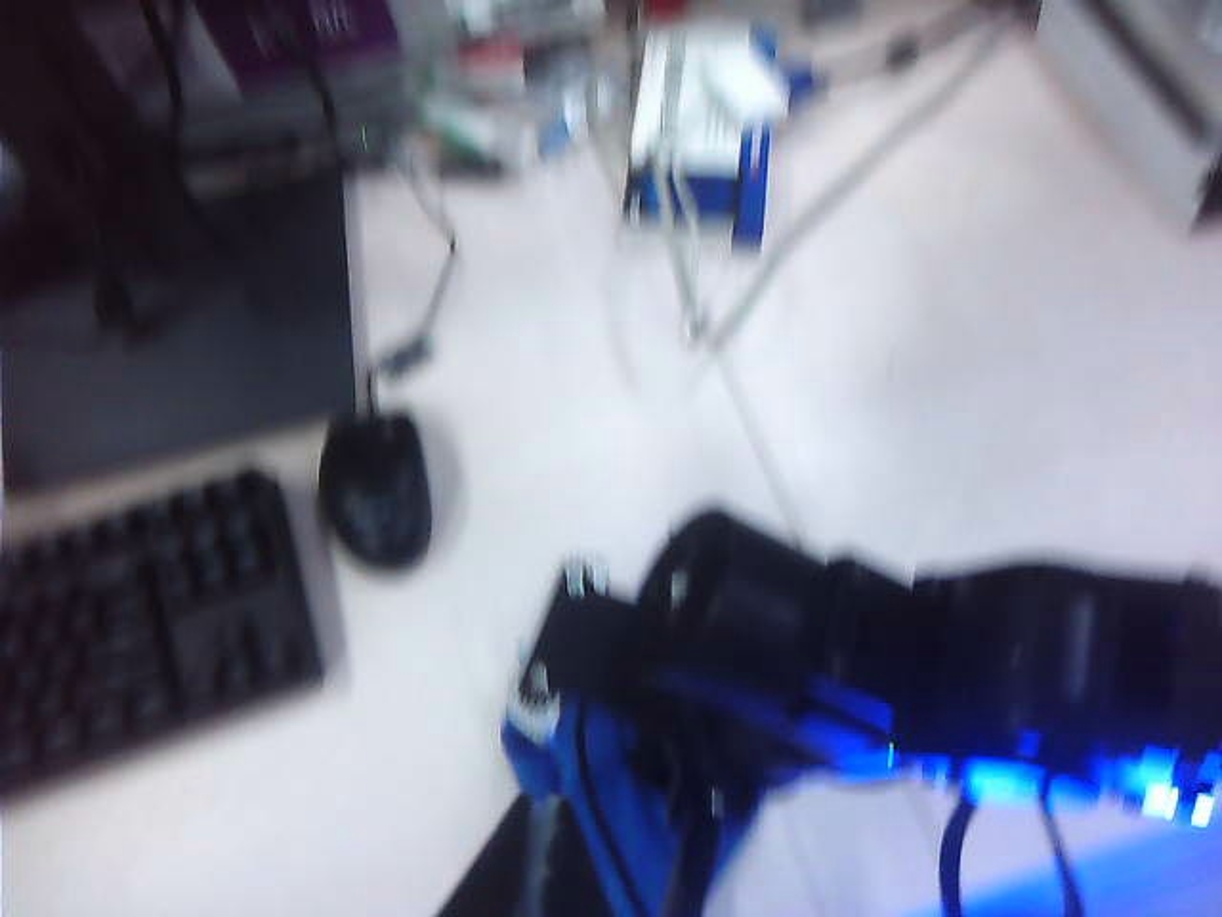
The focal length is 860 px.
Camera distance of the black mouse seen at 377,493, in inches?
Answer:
~19.6 inches
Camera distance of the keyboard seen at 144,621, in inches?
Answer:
~18.5 inches
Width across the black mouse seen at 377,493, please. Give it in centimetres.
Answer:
~6.3 centimetres
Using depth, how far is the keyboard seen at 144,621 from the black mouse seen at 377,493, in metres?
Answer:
~0.138 metres
